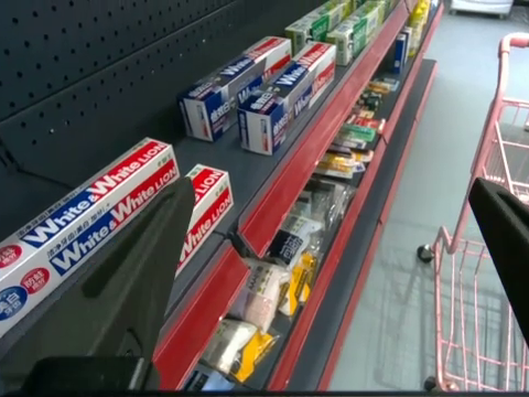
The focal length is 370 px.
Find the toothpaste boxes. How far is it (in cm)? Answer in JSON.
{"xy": [99, 225], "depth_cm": 33.1}
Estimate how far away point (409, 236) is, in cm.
154.4
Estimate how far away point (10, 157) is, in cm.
42.8
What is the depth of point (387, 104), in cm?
133.7
